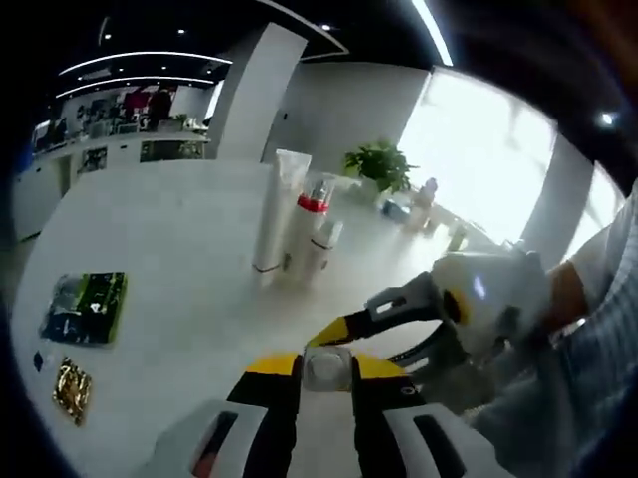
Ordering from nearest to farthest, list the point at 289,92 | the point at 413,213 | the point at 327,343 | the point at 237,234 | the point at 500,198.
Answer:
the point at 327,343 → the point at 237,234 → the point at 413,213 → the point at 500,198 → the point at 289,92

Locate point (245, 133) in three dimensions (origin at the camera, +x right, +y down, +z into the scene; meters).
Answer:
(-1.024, -1.547, 2.141)

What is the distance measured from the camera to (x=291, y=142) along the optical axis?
2.81m

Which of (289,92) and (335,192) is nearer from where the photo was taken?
(335,192)

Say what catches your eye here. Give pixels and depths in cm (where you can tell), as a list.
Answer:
- shorter white bottle [324,252]: 28.5 cm
- red collar [312,204]: 27.3 cm
- small gold sachet [71,389]
- round white table [180,299]: 21.6 cm
- green potted plant [378,164]: 94.8 cm

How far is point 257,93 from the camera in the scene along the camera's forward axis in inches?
72.97

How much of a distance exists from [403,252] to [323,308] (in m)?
0.40

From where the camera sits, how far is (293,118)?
268.4cm

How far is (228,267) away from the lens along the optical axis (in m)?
0.30

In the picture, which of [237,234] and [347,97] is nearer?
[237,234]

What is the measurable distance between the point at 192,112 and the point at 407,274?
17.838ft

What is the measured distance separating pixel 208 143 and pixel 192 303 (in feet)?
9.29

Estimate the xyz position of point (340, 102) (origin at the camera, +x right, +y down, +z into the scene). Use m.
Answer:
(0.163, -2.075, 2.230)

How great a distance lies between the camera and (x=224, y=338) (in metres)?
0.20

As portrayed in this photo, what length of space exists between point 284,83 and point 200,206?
2.64 metres

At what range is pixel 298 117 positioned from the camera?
2.63m

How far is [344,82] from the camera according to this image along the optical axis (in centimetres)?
211.1

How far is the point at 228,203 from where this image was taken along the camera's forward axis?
48.8cm
